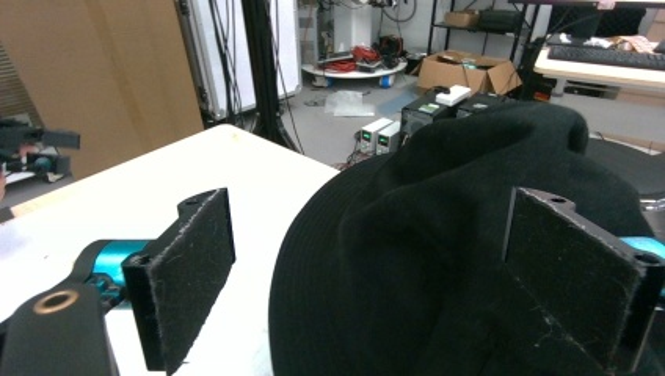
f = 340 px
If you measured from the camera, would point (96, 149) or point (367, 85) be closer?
Point (96, 149)
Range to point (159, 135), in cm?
190.5 centimetres
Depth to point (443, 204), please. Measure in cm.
14.6 centimetres
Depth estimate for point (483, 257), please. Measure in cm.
12.3 centimetres
